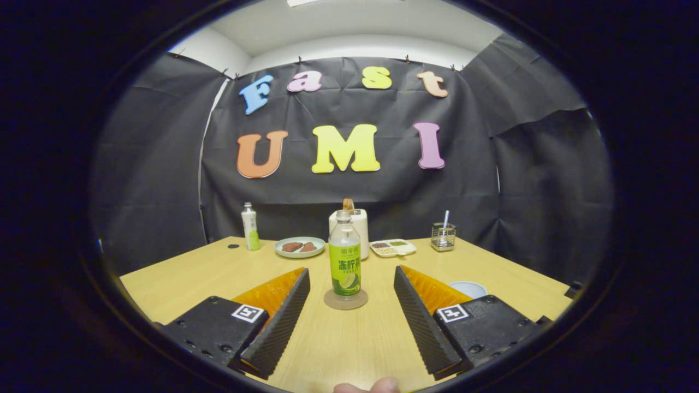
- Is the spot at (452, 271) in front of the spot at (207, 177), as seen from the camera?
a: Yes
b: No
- a
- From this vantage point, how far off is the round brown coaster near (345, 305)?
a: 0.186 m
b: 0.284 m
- b
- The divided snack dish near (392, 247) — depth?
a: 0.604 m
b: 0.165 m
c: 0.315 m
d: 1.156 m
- a
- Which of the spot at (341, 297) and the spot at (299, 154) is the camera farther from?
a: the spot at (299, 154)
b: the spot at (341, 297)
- a
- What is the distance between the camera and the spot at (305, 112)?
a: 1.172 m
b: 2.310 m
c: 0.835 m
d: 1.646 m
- c
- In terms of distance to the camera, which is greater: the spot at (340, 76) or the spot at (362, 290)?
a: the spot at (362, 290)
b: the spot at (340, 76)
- b
